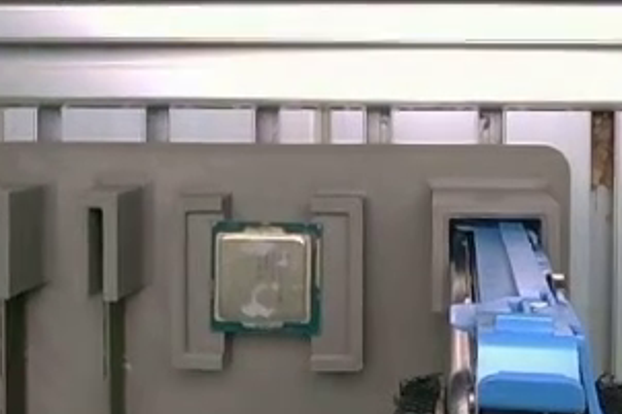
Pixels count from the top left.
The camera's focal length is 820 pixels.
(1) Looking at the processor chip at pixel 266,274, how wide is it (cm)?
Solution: 3.7
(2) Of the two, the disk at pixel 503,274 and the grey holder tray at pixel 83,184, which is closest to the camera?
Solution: disk
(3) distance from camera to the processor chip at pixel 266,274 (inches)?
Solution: 10.7
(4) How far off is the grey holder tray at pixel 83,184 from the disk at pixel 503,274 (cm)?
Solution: 16.6
